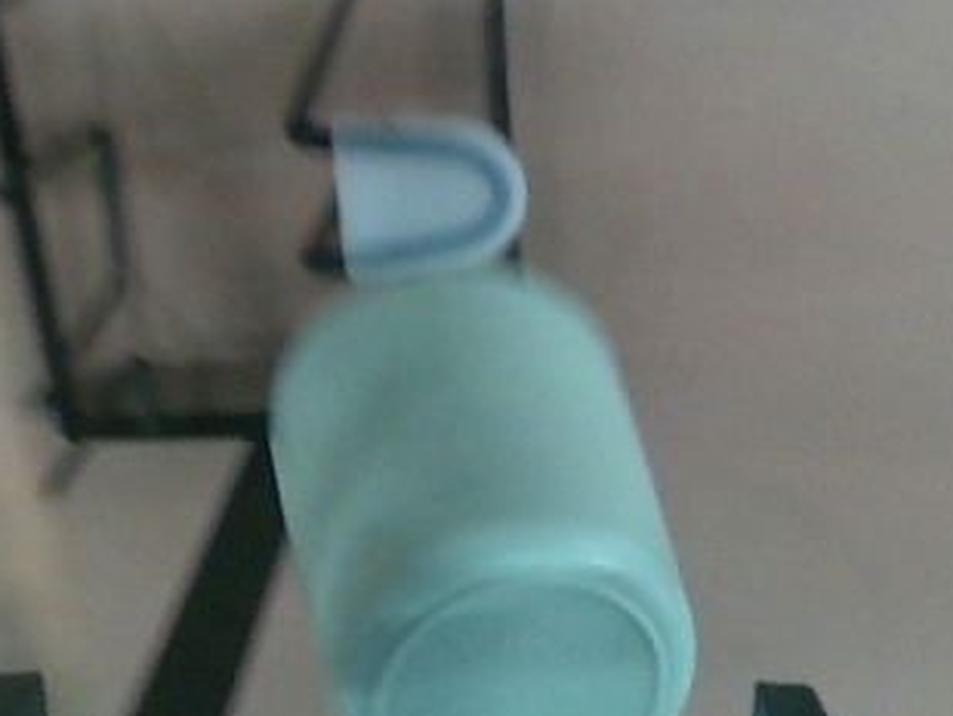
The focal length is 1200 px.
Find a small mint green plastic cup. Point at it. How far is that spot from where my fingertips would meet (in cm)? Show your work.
Where the fingertips would meet: at (410, 708), depth ≈ 16.4 cm
Small mint green plastic cup: at (470, 507), depth ≈ 18.3 cm
Ahead = object depth - fingertip depth = 18.3 - 16.4 = 1.9 cm
Right of the fingertips ≈ 0.8 cm
Down from the fingertips ≈ -2.4 cm
Distance = sqrt(ahead^2 + right^2 + down^2) = sqrt(1.9^2 + 0.8^2 + (-2.4)^2) = 3.2 cm
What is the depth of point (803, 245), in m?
0.31
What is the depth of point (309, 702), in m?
0.38
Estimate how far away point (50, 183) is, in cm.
31.3
